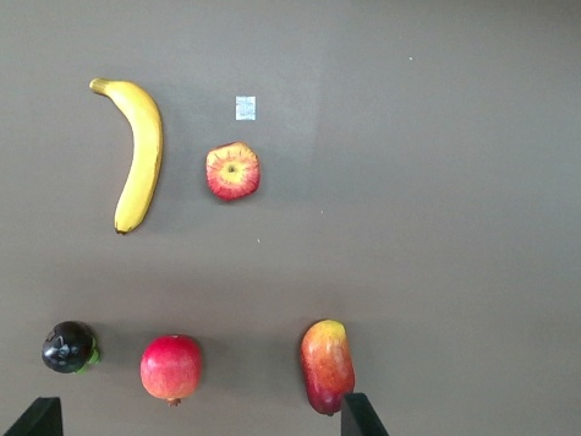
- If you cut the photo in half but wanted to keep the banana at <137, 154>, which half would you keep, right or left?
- left
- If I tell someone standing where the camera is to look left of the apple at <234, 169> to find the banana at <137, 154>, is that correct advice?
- yes
